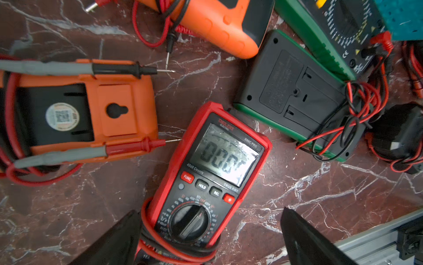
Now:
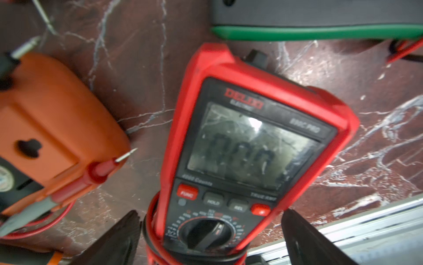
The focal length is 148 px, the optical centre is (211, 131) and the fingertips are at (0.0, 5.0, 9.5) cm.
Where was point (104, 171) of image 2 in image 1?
[156, 144]
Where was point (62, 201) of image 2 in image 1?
[110, 154]
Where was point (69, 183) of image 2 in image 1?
[128, 142]
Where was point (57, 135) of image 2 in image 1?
[140, 111]
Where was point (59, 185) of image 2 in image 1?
[119, 141]
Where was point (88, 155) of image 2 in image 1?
[148, 131]
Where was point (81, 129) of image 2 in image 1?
[150, 115]
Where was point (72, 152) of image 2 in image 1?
[138, 125]
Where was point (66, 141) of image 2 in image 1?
[142, 117]
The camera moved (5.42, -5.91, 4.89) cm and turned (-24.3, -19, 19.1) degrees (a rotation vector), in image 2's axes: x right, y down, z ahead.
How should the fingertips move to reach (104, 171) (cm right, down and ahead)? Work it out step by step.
In image 1: (156, 144)
Lens distortion: small
Without the rotation = (156, 144) rotated by (24.3, 19, -19.1) degrees = (203, 90)
Parallax in x = 203 - 104 = 99 px
Pixels from centre = 203 - 211 = -8 px
Depth = (focal length * move right - pixels from centre * move ahead) / parallax = (148 * 5.42 - (-8) * 4.89) / 99 = (802.16 - (-39.12)) / 99 = 841.28 / 99 = 8.5 cm
Right of the camera: about -6.1 cm
Down from the camera: about 2.1 cm
From the fingertips = (right, down, depth) - fingertips = (-6.1, 2.1, 8.5) - (0.0, 5.0, 9.5) = (-6.1, -2.9, -1.0) cm
Would closing now pinch that exact spot? no
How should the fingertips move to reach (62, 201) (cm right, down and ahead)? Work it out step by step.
In image 1: (110, 154)
Lens distortion: small
Without the rotation = (110, 154) rotated by (24.3, 19, -19.1) degrees = (172, 112)
Parallax in x = 172 - 62 = 110 px
Pixels from centre = 172 - 211 = -39 px
Depth = (focal length * move right - pixels from centre * move ahead) / parallax = (148 * 5.42 - (-39) * 4.89) / 110 = (802.16 - (-190.71)) / 110 = 992.87 / 110 = 9.0 cm
Right of the camera: about -9.1 cm
Down from the camera: about 4.0 cm
From the fingertips = (right, down, depth) - fingertips = (-9.1, 4.0, 9.0) - (0.0, 5.0, 9.5) = (-9.1, -1.0, -0.5) cm
Would closing now pinch that exact spot? no
